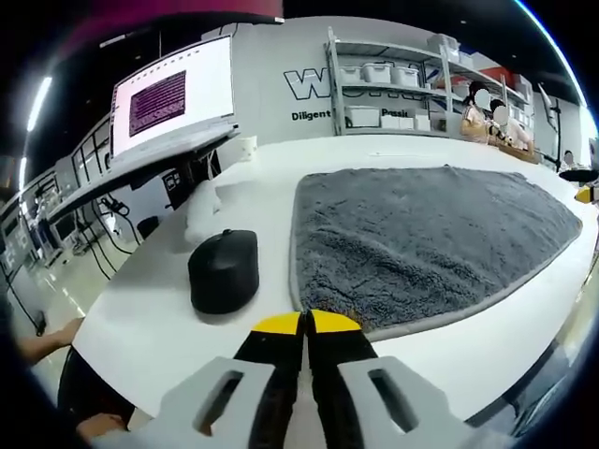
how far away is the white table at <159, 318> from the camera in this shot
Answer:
Seen from the camera, the white table at <159, 318> lies at a depth of 125 mm.
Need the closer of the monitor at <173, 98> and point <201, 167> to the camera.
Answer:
Checking the monitor at <173, 98> against point <201, 167>, the one with less depth is the monitor at <173, 98>.
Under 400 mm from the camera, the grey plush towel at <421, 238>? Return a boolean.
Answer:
true
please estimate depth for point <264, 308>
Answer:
From where the picture was taken, point <264, 308> is about 136 mm away.
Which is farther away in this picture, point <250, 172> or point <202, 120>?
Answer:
Comparing point <250, 172> with point <202, 120>, the object at greater depth is point <250, 172>.
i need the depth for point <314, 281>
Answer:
The camera is separated from point <314, 281> by 148 mm.
